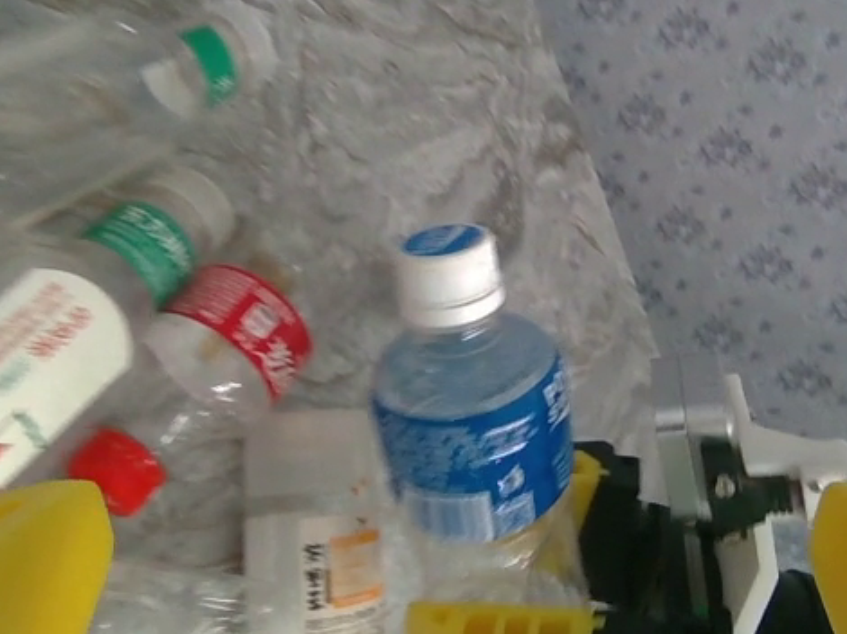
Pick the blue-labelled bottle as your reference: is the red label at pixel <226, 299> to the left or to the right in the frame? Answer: Left
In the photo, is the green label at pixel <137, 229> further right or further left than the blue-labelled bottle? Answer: Left
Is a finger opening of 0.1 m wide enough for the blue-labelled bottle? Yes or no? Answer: Yes
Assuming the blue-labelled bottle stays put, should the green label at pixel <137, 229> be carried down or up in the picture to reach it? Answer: Down
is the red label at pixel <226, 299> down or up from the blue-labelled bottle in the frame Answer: Up
